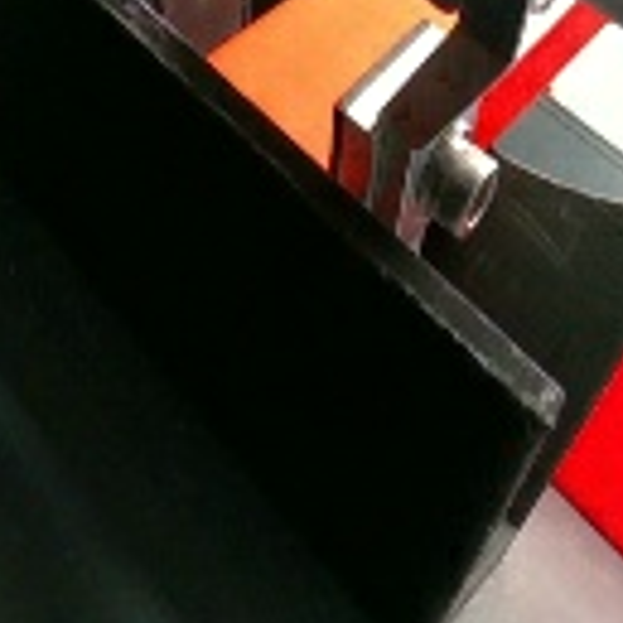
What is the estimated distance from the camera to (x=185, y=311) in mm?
119

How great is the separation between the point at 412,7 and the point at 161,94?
0.070 m

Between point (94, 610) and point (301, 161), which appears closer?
point (94, 610)

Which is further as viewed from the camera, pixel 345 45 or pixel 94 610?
pixel 345 45

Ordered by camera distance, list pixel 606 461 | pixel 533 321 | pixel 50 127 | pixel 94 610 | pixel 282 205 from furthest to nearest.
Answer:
pixel 606 461, pixel 533 321, pixel 50 127, pixel 282 205, pixel 94 610

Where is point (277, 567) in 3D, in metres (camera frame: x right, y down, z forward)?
(-0.005, 0.027, 0.103)

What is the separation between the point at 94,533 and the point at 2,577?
1.5 cm

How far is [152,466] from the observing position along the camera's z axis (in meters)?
0.102

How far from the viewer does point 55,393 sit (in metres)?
0.099

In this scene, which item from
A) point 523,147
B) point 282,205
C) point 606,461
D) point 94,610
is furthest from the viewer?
point 523,147

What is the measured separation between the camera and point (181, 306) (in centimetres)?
11.9

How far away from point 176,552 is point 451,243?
0.111m

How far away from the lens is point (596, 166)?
0.598m

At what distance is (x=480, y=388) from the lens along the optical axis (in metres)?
0.085

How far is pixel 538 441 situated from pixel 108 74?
7.2 cm

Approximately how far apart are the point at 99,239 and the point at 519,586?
111 mm

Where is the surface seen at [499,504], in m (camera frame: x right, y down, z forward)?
(0.022, 0.017, 0.090)

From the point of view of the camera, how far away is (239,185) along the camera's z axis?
0.329 feet

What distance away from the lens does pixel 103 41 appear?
0.356 ft

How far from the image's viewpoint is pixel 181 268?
11.5 cm

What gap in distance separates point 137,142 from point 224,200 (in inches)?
0.72

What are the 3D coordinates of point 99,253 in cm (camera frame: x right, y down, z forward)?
(-3.8, -0.8, 13.1)

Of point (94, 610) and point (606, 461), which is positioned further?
point (606, 461)
